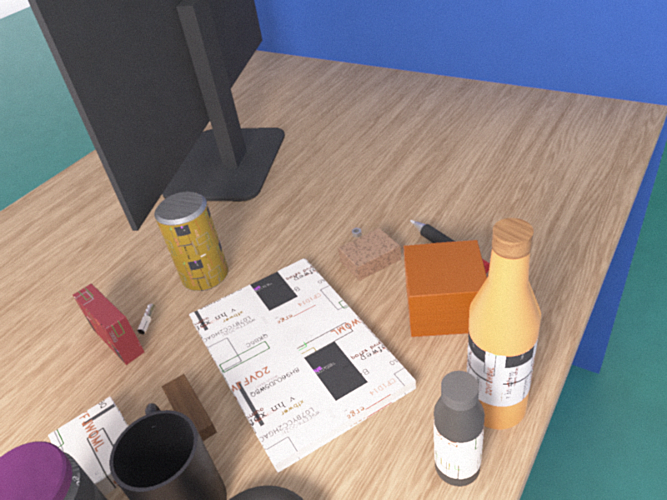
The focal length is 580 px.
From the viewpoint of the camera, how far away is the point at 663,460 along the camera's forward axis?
4.171 feet

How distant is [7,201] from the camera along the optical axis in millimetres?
2441

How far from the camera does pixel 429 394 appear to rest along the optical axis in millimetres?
611

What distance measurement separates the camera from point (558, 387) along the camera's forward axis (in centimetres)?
59.9

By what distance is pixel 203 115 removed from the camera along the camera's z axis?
90.9 cm

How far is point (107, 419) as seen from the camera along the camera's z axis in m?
0.61

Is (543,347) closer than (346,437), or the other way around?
(346,437)

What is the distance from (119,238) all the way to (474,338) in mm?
600

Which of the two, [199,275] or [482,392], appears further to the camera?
[199,275]

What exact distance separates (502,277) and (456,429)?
131mm

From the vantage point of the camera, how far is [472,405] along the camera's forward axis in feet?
1.52

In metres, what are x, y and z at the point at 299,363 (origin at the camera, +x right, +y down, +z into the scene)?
(-0.038, 0.127, 0.644)

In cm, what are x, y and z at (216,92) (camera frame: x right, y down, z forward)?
(-18.1, -24.4, 89.1)

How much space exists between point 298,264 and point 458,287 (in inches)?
9.13

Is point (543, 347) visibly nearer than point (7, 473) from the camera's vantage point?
No

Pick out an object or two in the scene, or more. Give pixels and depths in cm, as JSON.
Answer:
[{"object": "battery", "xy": [146, 319], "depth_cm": 73.5}, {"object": "monitor", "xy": [162, 94], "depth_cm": 78.3}]

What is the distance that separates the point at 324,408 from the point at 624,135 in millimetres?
678

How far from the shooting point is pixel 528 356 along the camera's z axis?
1.654 ft
